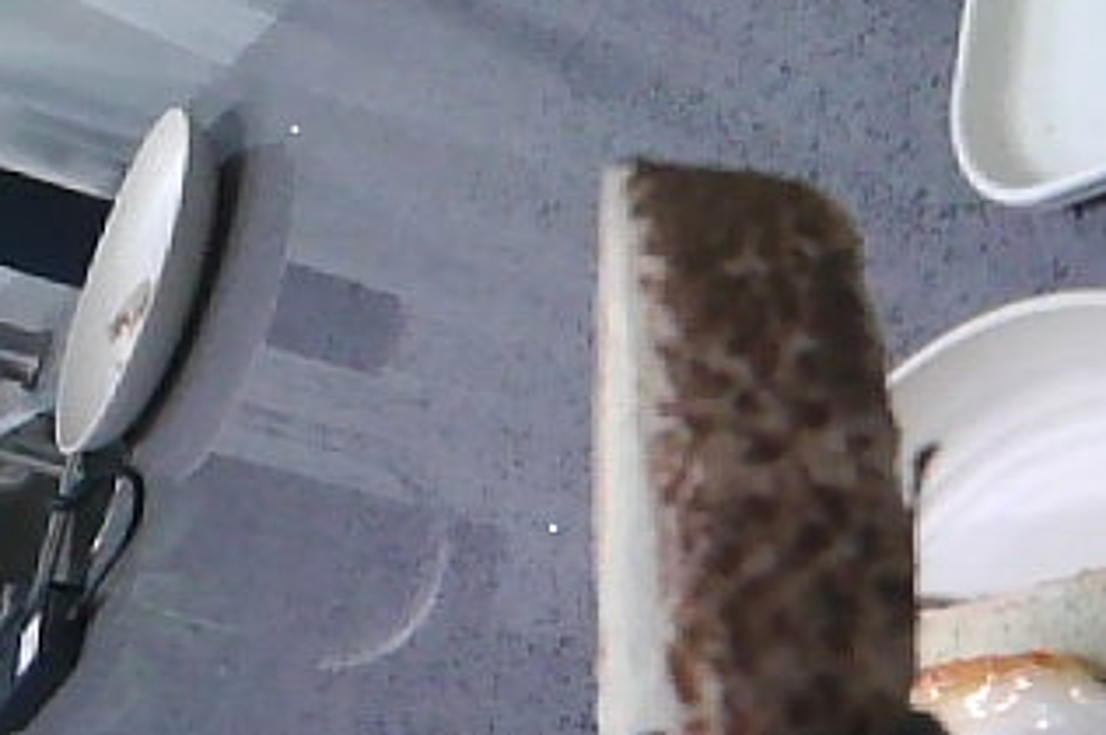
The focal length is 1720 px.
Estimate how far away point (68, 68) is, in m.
1.126
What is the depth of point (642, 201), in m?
0.112
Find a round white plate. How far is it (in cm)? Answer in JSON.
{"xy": [145, 267], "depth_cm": 102.5}
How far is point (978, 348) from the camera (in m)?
0.320
